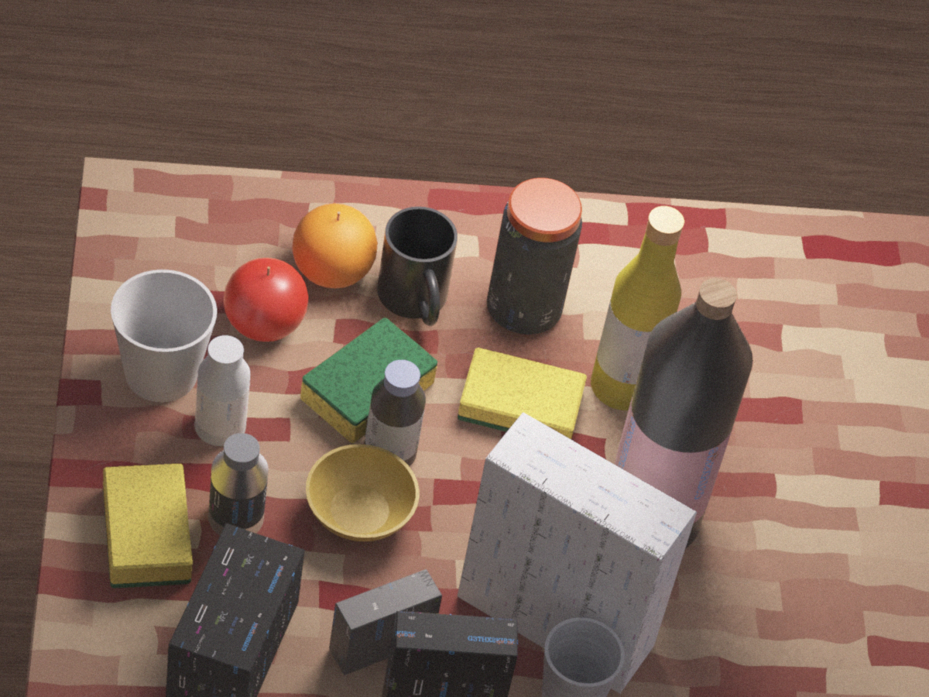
Input: How much distance separates the camera from the spot at <493, 156>, in m? Leave out the unit.
Output: 3.45
Input: How far does the sponge located at <358, 375> lie from the point of view of this shot, in m? Leave out the unit.
Output: 2.37
Input: Determine whether the spot at <618, 626> is positioned farther from the camera than the spot at <840, 248>. Reply YES or NO.
Output: NO.
Input: Is it more than 5.2 meters from the camera to the bottle located at <638, 309>? Reply YES or NO.
Output: NO.
